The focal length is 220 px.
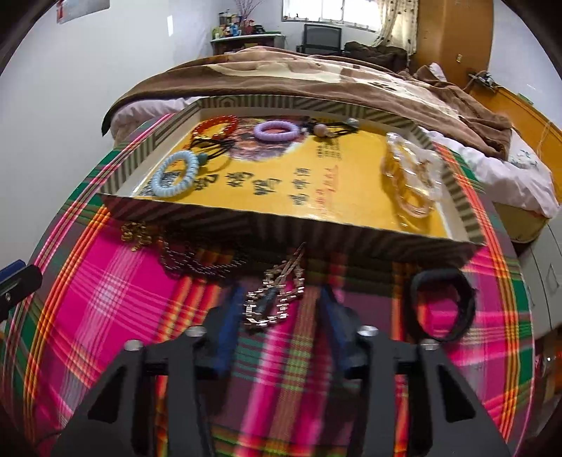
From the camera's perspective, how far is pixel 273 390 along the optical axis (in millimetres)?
93

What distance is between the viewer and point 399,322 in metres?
0.11

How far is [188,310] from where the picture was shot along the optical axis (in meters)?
0.12

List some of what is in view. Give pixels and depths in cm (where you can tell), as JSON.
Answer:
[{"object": "silver link bracelet", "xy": [277, 299]}, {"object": "light blue coil band", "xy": [175, 173]}, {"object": "red bead bracelet", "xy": [216, 126]}, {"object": "shallow striped box", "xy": [246, 221], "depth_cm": 12.8}, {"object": "black band", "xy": [440, 304]}, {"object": "purple ring", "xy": [275, 130]}]

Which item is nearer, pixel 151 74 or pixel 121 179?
pixel 121 179

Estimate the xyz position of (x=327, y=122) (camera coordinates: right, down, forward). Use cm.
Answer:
(6.7, -15.9, 26.8)

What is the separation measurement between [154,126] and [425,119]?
759mm

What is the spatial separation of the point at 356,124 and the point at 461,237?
199 mm

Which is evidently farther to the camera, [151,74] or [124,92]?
[151,74]

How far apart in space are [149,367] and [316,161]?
0.686ft

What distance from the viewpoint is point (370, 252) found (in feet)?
0.44

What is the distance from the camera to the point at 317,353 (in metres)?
0.10

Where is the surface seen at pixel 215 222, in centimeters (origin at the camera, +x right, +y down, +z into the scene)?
(-4.1, -0.9, 13.4)

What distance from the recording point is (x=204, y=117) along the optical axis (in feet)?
0.94

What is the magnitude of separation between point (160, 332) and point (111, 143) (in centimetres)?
150.8

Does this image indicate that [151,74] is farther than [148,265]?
Yes

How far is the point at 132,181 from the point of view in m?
0.18

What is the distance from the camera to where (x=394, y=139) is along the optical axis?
0.17m
